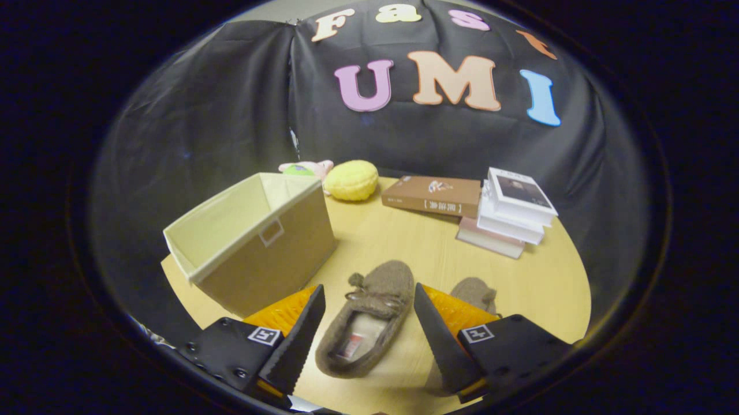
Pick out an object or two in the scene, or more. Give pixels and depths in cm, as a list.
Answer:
- yellow plush [351,180]: 52.8 cm
- box [254,242]: 20.8 cm

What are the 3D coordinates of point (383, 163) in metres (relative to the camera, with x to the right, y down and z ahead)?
(0.045, -0.284, 0.891)

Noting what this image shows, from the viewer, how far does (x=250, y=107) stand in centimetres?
60.7

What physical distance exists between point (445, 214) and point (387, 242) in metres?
0.188

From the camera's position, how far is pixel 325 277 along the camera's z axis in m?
0.332

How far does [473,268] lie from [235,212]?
517 mm

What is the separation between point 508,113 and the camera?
0.499 meters

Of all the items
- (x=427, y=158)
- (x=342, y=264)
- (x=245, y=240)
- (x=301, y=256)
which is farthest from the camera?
(x=427, y=158)

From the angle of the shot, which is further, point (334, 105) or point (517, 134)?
point (334, 105)

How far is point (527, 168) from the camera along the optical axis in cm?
57.2

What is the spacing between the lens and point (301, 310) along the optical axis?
95mm

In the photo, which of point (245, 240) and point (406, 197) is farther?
point (406, 197)

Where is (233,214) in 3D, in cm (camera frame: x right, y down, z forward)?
(-31.0, -0.2, 33.4)

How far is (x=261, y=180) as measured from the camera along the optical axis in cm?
38.0

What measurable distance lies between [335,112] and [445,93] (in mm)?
555

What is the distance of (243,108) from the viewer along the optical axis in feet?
1.875

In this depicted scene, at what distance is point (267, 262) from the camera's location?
236mm

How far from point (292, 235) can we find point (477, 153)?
750mm
